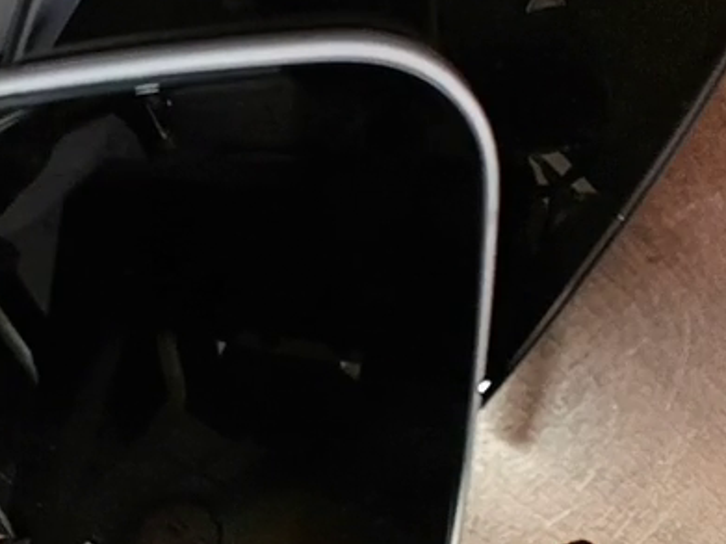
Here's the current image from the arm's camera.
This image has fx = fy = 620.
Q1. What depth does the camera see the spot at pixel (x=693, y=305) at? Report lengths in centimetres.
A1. 9.6 centimetres

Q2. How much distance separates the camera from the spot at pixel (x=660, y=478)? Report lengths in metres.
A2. 0.116 metres

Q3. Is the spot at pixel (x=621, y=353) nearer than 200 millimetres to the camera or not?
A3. yep

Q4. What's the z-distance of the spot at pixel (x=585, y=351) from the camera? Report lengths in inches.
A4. 3.9 inches

